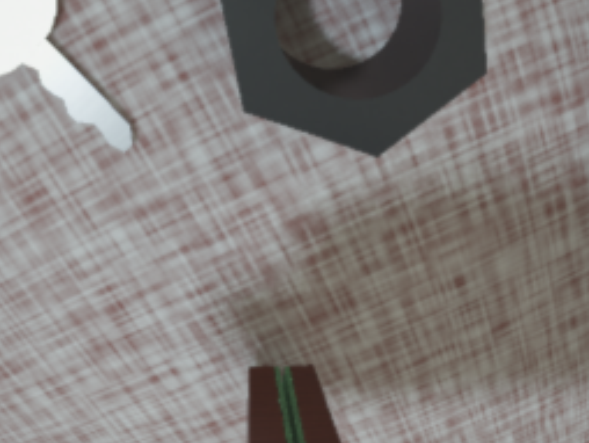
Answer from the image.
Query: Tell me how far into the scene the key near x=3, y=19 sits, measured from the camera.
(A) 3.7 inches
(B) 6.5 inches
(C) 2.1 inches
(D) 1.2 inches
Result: A
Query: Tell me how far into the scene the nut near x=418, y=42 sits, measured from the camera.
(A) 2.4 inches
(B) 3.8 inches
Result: B
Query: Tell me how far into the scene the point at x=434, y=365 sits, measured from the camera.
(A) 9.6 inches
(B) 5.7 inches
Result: B
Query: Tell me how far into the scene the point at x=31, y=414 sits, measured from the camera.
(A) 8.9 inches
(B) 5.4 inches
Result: B
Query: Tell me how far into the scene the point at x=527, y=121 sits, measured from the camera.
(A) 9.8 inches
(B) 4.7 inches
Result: B
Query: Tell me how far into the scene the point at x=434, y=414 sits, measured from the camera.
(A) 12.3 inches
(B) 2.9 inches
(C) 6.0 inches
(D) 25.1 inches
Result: C
